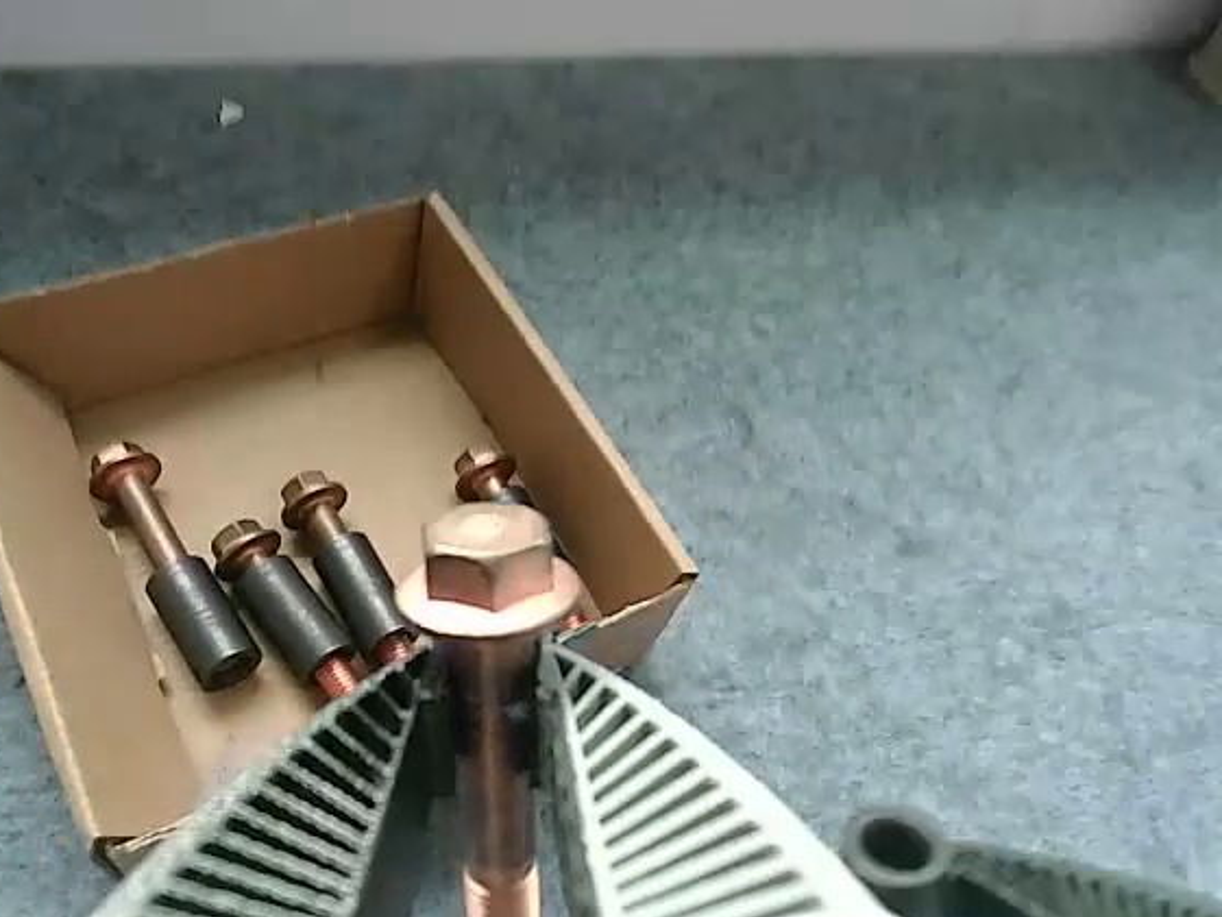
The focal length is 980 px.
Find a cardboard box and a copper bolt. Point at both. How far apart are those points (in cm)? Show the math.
Cardboard box: at (353, 347), depth ≈ 33.5 cm
Copper bolt: at (125, 473), depth ≈ 27.9 cm
Gap in the image plane ≈ 7.2 cm
Depth gap = 33.5 - 27.9 = 5.6 cm
Distance = √(gap in the image plane² + depth gap²) = √(7.2² + 5.6²) = 9.1 cm
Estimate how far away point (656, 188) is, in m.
0.404
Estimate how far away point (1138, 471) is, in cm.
36.2
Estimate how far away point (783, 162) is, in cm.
42.6
